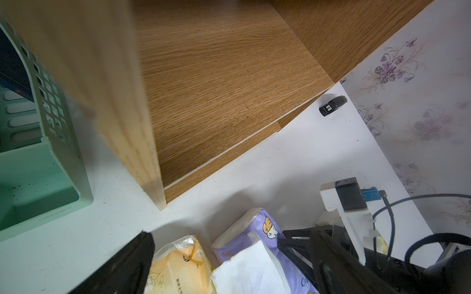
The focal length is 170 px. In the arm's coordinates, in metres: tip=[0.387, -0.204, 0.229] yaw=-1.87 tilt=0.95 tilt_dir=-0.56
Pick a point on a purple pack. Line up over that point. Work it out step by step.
Purple pack: pixel (257, 222)
Going straight down, the gripper lands at: (190, 231)
Gap right in the picture ≈ 0.098 m
Gap up in the picture ≈ 0.012 m
Picture right, in the arm's axes = (cos(yaw), sin(yaw)) = (cos(-1.87), sin(-1.87)) = (-0.295, -0.956)
Picture up, in the arm's axes = (-sin(yaw), cos(yaw)) = (0.956, -0.295)
Move = gap right × picture right + gap up × picture up = 0.098 × (-0.295, -0.956) + 0.012 × (0.956, -0.295) = (-0.017, -0.097) m
Target = tip + move = (0.387, -0.204) + (-0.017, -0.097) = (0.370, -0.301) m
Distance to move = √((-0.017)² + (-0.097)²) = 0.098 m
Lined up already (within 0.02 m)? 0.098 ≥ 0.02, so no
